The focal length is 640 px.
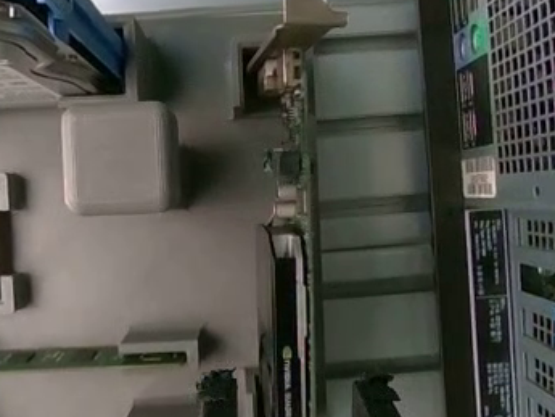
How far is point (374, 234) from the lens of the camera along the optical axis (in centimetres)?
31.3

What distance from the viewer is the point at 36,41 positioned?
0.182 meters

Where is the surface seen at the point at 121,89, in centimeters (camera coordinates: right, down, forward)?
(-6.6, -5.0, 26.7)

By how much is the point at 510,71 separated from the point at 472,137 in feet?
0.145

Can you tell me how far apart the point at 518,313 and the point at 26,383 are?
234mm

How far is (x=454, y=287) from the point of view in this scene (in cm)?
29.9

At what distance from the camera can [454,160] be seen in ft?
0.971

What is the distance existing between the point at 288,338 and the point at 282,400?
2.3 centimetres

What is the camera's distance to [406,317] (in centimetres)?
31.4

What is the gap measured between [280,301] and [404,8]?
0.544 ft

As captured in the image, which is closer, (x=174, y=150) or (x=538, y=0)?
(x=174, y=150)

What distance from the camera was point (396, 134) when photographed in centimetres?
31.2

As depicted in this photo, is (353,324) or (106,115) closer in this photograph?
(106,115)

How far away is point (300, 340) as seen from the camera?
231mm

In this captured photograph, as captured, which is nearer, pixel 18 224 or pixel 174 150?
pixel 174 150

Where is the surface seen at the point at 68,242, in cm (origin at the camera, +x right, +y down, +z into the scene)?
(-10.0, 1.6, 30.1)

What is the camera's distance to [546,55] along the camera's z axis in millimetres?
212
